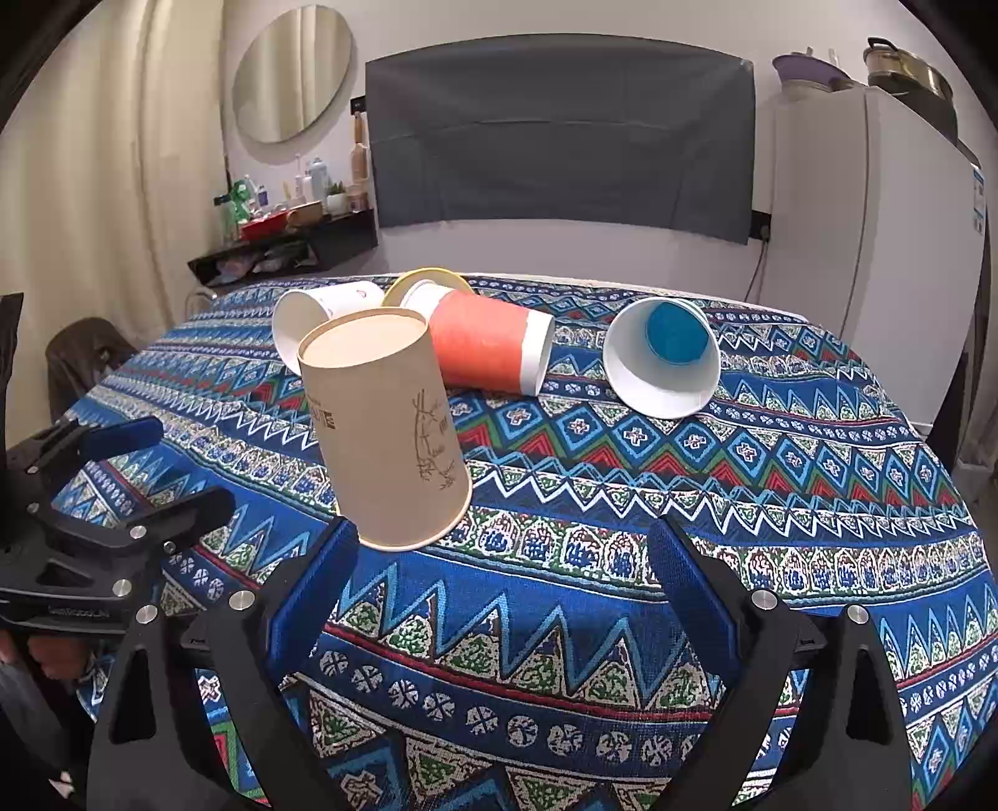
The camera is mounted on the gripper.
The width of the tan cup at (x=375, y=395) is 5.2 cm.
